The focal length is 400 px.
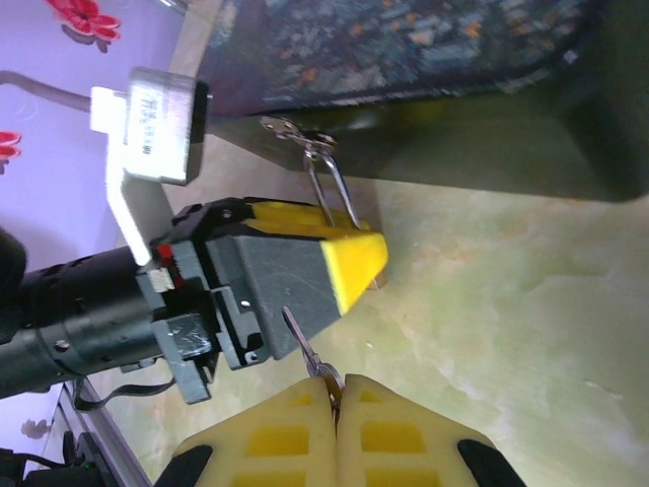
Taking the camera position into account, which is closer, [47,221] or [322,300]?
[322,300]

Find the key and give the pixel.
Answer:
(302,340)

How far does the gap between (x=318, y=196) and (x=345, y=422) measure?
14.9 cm

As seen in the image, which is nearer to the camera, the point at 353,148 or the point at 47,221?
the point at 353,148

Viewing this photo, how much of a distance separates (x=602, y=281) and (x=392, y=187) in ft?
0.370

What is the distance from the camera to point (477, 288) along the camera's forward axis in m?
0.168

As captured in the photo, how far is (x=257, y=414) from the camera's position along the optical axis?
7.4 cm

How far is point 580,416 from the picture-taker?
13.0 centimetres

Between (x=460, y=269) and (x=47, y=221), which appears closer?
(x=460, y=269)

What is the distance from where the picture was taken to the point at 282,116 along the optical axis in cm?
16.2

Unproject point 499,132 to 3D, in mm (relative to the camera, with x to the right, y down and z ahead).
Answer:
(47, -31, 108)

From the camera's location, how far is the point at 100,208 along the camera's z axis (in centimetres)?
71.2

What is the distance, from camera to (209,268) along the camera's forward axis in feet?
0.528

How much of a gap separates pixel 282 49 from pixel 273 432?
156 millimetres

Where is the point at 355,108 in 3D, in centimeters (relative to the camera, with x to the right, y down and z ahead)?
(0.9, -4.4, 12.6)

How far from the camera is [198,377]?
15.6cm

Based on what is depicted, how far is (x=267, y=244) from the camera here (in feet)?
0.520

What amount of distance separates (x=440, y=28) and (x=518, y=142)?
0.125 ft
